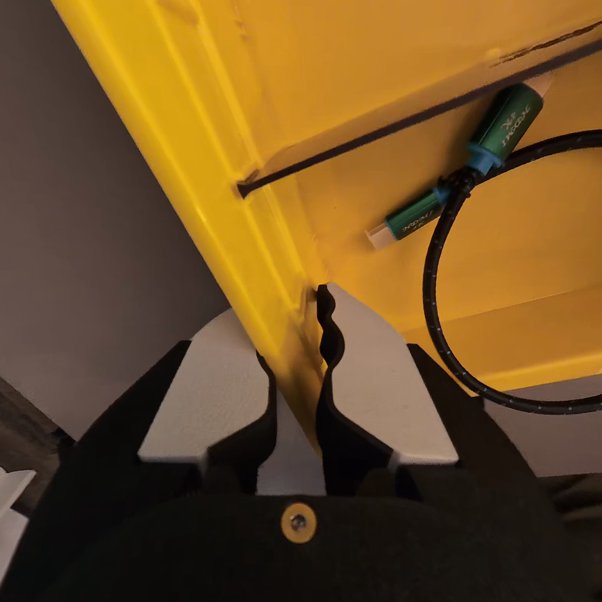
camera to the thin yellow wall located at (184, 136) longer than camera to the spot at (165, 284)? no
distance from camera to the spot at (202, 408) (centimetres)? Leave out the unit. 7.2
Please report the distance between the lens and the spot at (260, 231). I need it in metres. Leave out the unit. 0.100
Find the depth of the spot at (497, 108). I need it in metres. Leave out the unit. 0.125
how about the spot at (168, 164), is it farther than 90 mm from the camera no
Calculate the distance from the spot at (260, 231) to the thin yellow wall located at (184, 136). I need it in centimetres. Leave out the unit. 3.5
